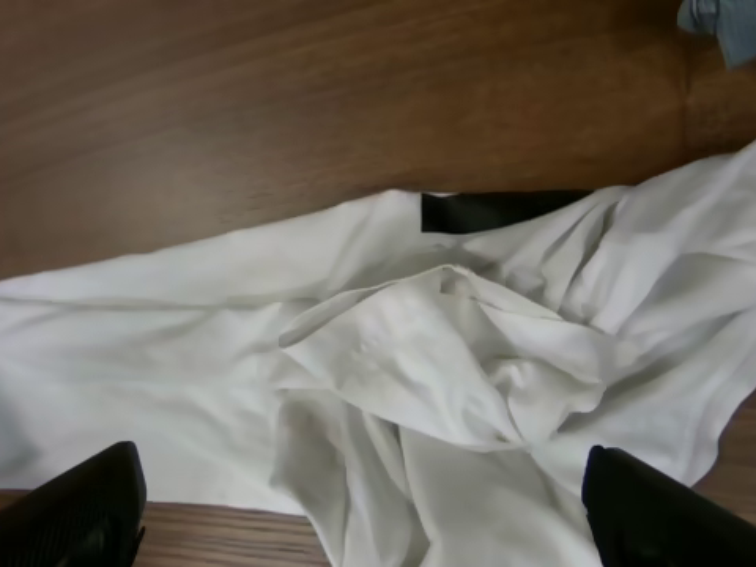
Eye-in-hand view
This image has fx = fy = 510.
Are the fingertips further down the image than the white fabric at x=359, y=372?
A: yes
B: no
A

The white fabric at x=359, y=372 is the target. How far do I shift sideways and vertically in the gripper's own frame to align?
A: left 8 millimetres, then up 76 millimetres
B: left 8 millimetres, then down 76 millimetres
B

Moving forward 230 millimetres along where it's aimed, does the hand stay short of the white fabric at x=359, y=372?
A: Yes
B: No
B

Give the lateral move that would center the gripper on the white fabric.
left 8 millimetres

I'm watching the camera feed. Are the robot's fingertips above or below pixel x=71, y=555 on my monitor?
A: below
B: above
B

